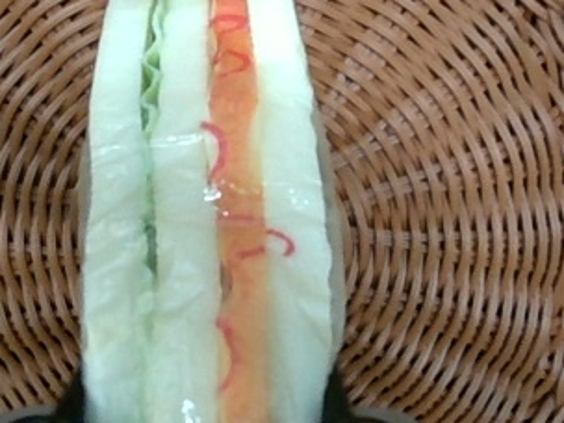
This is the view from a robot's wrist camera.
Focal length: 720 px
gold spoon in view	NO
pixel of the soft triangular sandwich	[210, 264]
